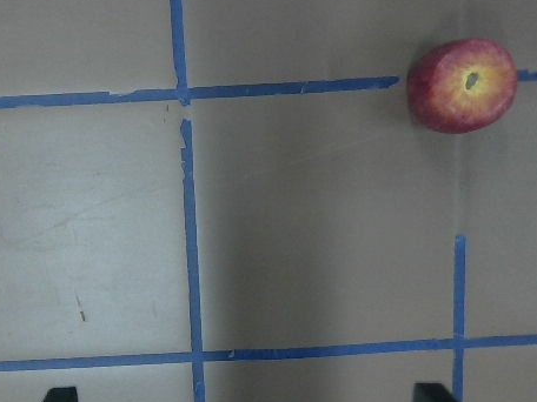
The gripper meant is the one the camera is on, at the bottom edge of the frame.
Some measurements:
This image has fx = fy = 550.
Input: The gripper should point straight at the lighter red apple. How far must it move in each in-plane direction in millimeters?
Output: It needs 181 mm right and 116 mm up.
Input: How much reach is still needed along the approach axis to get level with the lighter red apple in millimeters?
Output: The lighter red apple is 262 mm ahead.
